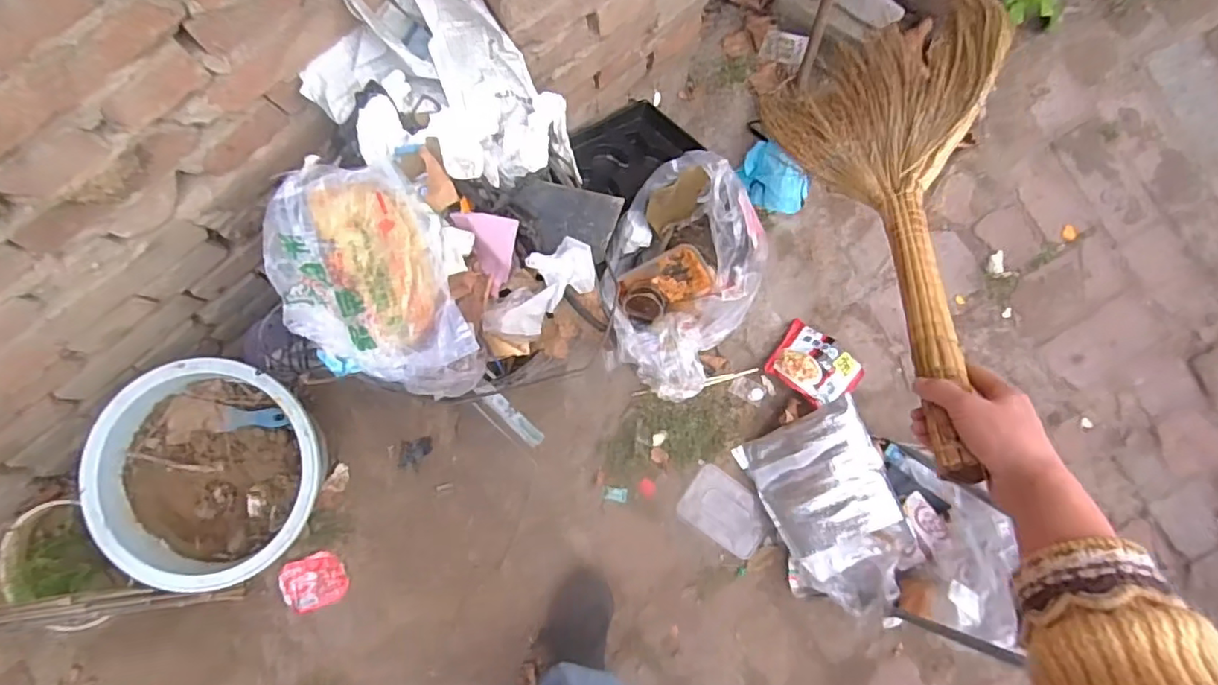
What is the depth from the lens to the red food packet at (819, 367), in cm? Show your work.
Edges: (780, 341), (853, 390)
Actual size across the line of sight ≈ 15.9 cm
Apparent size = √((853 - 780)² + (390 - 341)²) = 88 px
Focal length ≈ 590 px
Depth = focal length · actual size / apparent size = 590 · 15.9 / 88 = 106.6 cm
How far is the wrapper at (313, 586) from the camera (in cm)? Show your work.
Edges: (281, 593), (346, 571)
Actual size across the line of sight ≈ 12.1 cm
Apparent size = √((346 - 281)² + (593 - 571)²) = 69 px
Depth = focal length · actual size / apparent size = 590 · 12.1 / 69 = 103.5 cm
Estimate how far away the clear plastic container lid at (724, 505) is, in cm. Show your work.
Edges: (688, 484), (766, 539)
Actual size across the line of sight ≈ 17.4 cm
Apparent size = √((766 - 688)² + (539 - 484)²) = 95 px
Depth = focal length · actual size / apparent size = 590 · 17.4 / 95 = 108.1 cm
